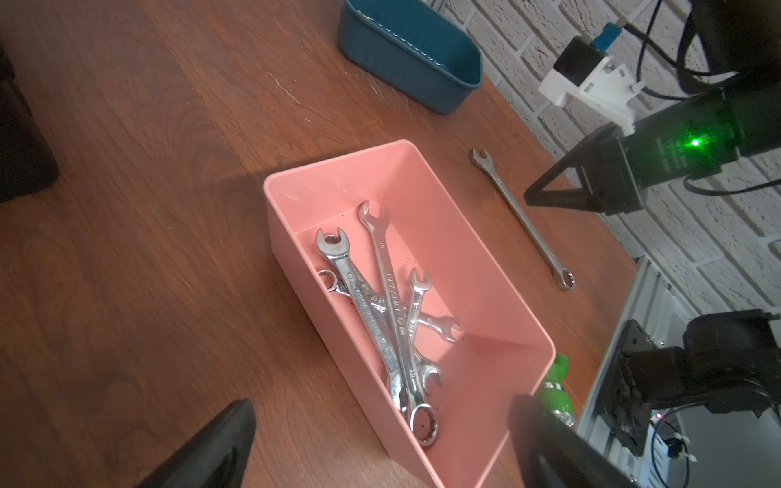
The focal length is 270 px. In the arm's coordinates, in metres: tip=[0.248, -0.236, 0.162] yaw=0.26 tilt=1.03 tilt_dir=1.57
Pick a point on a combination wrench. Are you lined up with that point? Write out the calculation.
Combination wrench: at (522, 220)
Going straight down, the gripper lands at: (310, 406)
Gap right in the image ≈ 0.304 m
Gap up in the image ≈ 0.247 m
Image right, in the arm's axes = (cos(yaw), sin(yaw)) = (cos(0.26), sin(0.26)) = (0.966, 0.257)
Image up, in the arm's axes = (-sin(yaw), cos(yaw)) = (-0.257, 0.966)
Move = gap right × image right + gap up × image up = 0.304 × (0.966, 0.257) + 0.247 × (-0.257, 0.966) = (0.230, 0.317) m
New position = tip + move = (0.248, -0.236) + (0.230, 0.317) = (0.478, 0.081) m
Length of the move = √(0.230² + 0.317²) = 0.392 m
Lined up (within 0.02 m)? 0.392 ≥ 0.02, so no
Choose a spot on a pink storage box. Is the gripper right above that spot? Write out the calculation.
Pink storage box: at (422, 190)
Going straight down, the gripper lands at: (310, 406)
Gap right in the image ≈ 0.079 m
Gap up in the image ≈ 0.186 m
Image right, in the arm's axes = (cos(yaw), sin(yaw)) = (cos(0.26), sin(0.26)) = (0.966, 0.257)
Image up, in the arm's axes = (-sin(yaw), cos(yaw)) = (-0.257, 0.966)
Move = gap right × image right + gap up × image up = 0.079 × (0.966, 0.257) + 0.186 × (-0.257, 0.966) = (0.029, 0.200) m
New position = tip + move = (0.248, -0.236) + (0.029, 0.200) = (0.277, -0.036) m
Length of the move = √(0.029² + 0.200²) = 0.202 m
Lined up (within 0.02 m)? 0.202 ≥ 0.02, so no
